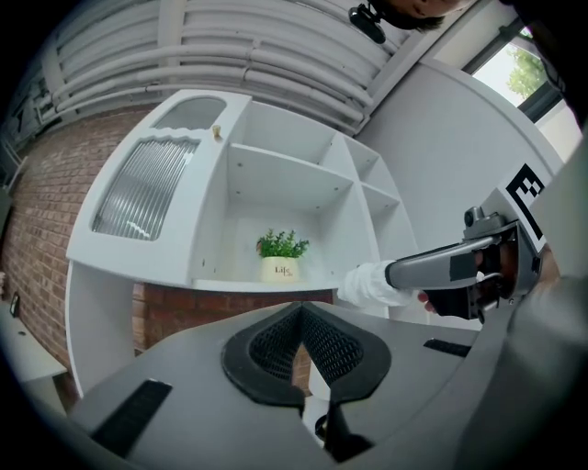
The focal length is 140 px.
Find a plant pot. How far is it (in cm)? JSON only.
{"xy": [277, 268], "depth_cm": 36.9}
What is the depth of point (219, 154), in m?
0.24
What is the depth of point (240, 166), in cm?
35.0
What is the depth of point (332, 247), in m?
0.51
